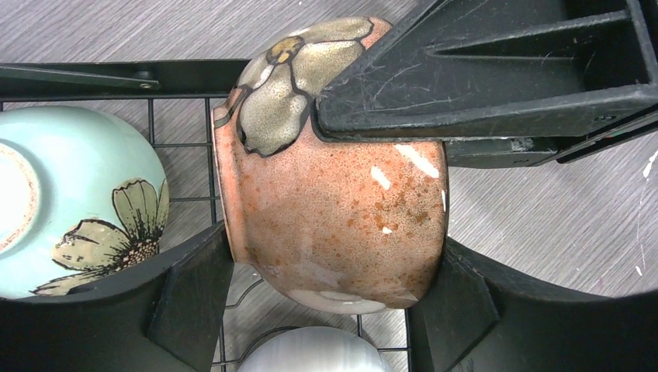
sideways alignment to the mint flowered bowl at <85, 193> (cm; count right as positive): -12
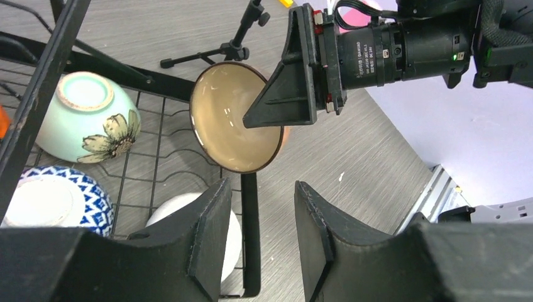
sideways alignment to the mint flowered bowl at <89, 130> (cm; use signs: + is right): -19
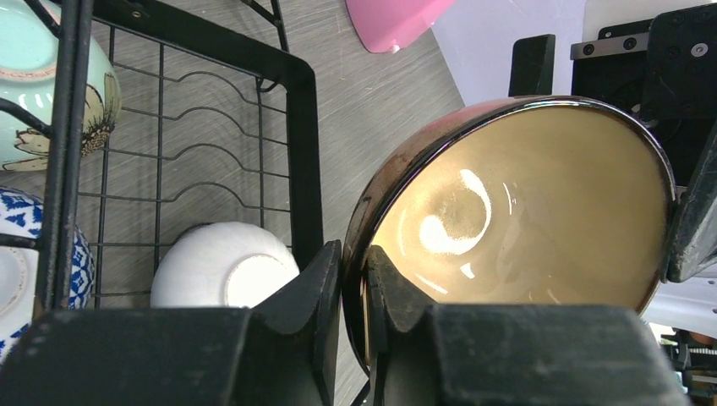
sideways alignment to the blue-patterned bowl at <21, 206> (cm; positive means right): -19
